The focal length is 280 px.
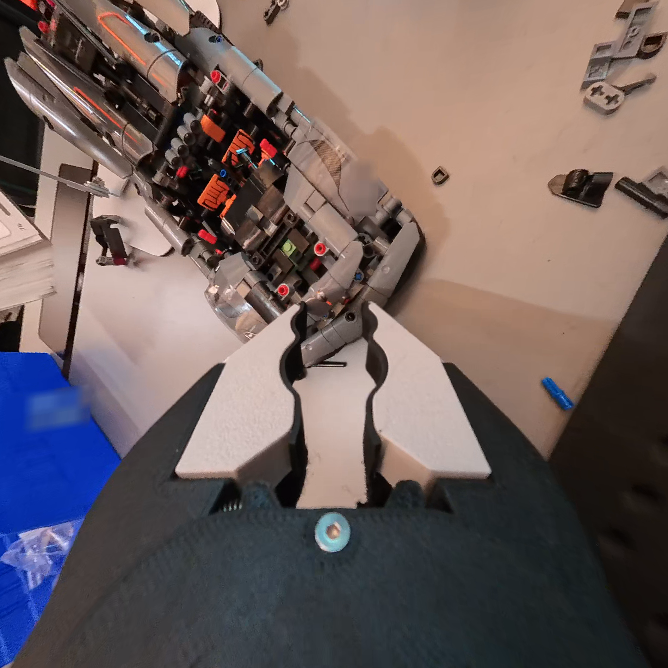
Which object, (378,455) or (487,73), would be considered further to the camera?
(487,73)

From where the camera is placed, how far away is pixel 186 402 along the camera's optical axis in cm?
7.9

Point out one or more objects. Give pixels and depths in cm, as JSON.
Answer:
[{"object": "blue pin", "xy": [556, 393], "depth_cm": 13.4}, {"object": "grey lego car", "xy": [253, 202], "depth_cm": 17.0}, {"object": "blue bin", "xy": [41, 472], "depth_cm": 26.9}]

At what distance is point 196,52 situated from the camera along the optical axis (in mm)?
178

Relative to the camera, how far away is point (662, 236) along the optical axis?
0.121 metres

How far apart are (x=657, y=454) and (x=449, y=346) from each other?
88mm

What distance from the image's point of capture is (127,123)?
0.574 ft

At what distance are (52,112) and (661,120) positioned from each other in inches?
13.30

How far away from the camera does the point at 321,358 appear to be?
17.5 cm

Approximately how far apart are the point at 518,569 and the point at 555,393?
0.388 ft

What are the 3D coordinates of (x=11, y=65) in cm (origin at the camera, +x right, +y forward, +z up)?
(-21.0, 18.7, 17.4)

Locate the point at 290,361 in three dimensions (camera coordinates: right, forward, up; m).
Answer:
(-0.015, 0.100, -0.010)

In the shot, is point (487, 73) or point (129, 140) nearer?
point (487, 73)

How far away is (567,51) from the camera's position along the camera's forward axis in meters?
0.134

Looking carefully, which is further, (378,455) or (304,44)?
(304,44)

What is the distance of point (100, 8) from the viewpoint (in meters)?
0.163

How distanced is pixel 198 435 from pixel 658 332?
16.7 cm

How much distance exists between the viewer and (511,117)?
0.146 m
